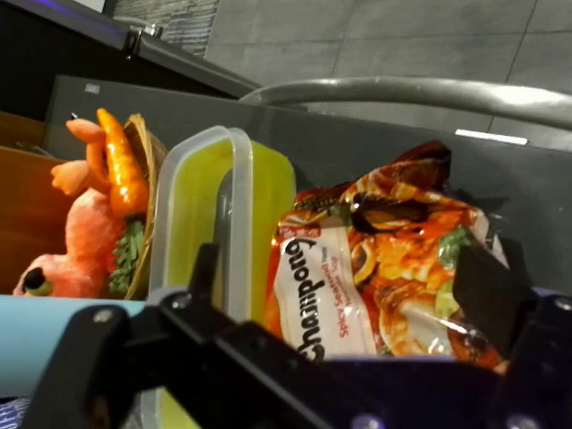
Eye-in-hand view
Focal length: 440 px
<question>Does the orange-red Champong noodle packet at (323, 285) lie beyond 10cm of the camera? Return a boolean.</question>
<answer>true</answer>
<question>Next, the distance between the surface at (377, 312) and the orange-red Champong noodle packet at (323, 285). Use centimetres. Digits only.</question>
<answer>3.5</answer>
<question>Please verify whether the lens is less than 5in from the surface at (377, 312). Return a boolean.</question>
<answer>false</answer>
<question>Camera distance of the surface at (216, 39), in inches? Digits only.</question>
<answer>84.6</answer>
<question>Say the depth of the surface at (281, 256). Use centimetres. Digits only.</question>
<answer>25.5</answer>
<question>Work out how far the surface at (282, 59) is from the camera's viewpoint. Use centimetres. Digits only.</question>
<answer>175.6</answer>
